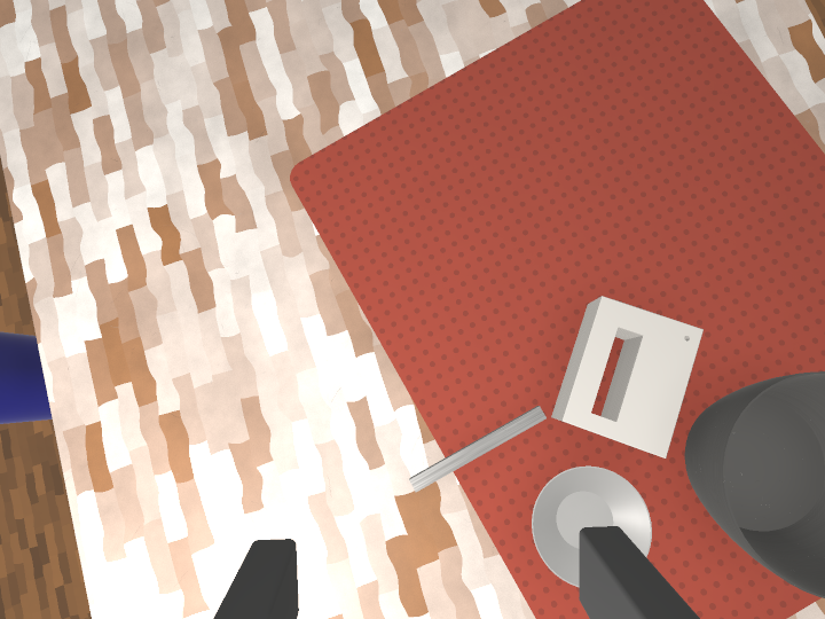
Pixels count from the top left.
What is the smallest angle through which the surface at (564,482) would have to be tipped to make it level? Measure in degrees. about 41°
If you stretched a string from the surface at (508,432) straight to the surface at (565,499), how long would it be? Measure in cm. about 7.0 centimeters
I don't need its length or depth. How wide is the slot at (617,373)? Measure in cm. about 2.0 centimeters
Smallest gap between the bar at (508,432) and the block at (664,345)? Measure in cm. about 0.5 centimeters
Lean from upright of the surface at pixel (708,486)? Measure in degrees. about 7°
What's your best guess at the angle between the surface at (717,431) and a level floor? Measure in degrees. about 85°
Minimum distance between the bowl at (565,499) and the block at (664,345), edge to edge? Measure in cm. about 2.3 centimeters
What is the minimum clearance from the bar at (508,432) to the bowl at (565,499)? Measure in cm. about 4.1 centimeters
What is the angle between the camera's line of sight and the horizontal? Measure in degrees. about 81°
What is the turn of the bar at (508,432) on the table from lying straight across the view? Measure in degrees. about 29°
